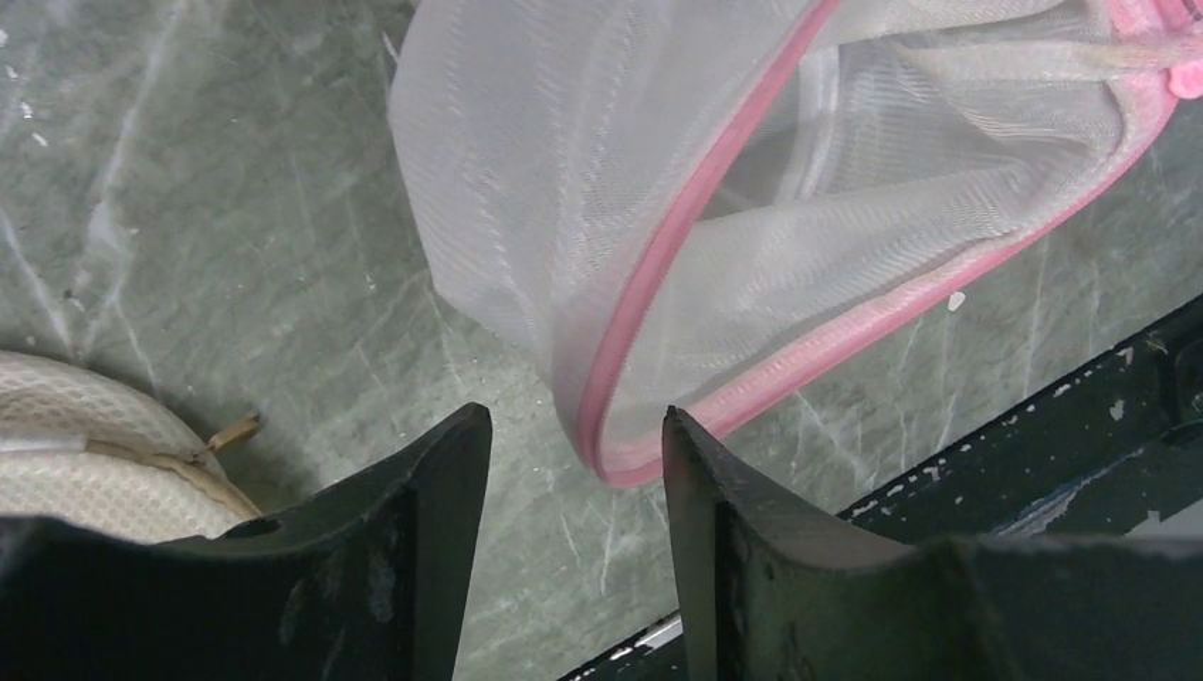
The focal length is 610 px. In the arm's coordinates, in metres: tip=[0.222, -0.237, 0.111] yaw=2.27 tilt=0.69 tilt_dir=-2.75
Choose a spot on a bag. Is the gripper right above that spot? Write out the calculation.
Bag: pixel (695, 117)
Where the gripper would land: (574, 416)
Gap right in the image ~ 0.025 m
Gap up in the image ~ 0.070 m
Image right, in the arm's axes = (cos(yaw), sin(yaw)) = (cos(2.27), sin(2.27)) = (-0.644, 0.765)
Image up, in the arm's axes = (-sin(yaw), cos(yaw)) = (-0.765, -0.644)
Move = gap right * image right + gap up * image up = 0.025 * (-0.644, 0.765) + 0.070 * (-0.765, -0.644) = (-0.070, -0.026) m
Target = tip + move = (0.222, -0.237) + (-0.070, -0.026) = (0.152, -0.263) m
Distance to move = sqrt((-0.070)**2 + (-0.026)**2) = 0.075 m
Lined up (within 0.02 m)? 0.075 >= 0.02, so no
